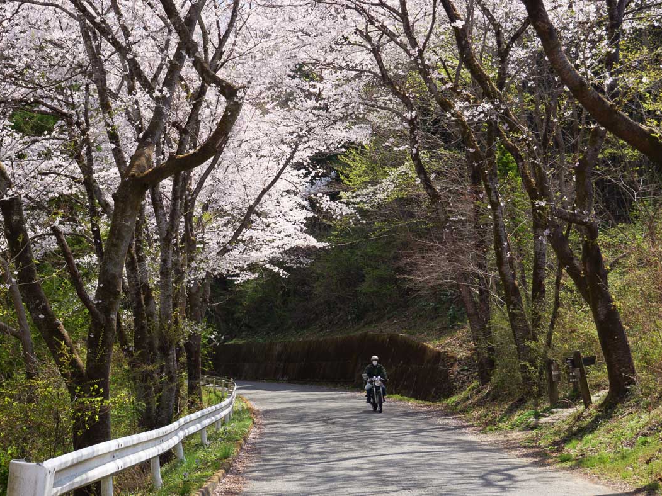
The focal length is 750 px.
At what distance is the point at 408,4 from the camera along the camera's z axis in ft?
66.2

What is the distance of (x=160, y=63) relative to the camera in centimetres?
1322

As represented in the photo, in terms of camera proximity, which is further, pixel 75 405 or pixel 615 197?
pixel 615 197

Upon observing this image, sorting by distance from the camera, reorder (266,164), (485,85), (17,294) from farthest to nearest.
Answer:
(266,164), (485,85), (17,294)

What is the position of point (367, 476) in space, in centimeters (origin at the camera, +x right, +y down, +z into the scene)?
(45, 281, 919)

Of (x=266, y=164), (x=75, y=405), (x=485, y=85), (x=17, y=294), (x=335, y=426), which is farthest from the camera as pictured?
(x=266, y=164)

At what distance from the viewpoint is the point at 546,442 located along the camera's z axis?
12035mm

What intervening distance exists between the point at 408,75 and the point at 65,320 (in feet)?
38.9

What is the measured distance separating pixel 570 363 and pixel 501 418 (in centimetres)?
306

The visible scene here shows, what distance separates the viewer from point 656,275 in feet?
34.5

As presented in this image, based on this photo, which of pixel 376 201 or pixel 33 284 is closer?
pixel 33 284

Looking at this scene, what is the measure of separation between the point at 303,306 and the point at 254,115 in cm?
2282

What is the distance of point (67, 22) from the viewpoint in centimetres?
1475

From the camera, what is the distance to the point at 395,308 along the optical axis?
118ft

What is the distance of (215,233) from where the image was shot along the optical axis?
2402 centimetres

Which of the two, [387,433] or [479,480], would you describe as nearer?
[479,480]

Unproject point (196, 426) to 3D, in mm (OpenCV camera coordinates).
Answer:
(-2096, 2777, 11568)

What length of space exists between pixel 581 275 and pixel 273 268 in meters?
16.8

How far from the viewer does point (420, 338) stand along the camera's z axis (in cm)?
2878

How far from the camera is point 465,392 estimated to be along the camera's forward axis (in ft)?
69.9

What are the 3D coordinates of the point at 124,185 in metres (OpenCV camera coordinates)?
(-2.48, -0.75, 8.93)

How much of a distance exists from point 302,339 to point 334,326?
1.94 metres

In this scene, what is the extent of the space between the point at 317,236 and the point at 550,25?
3041cm
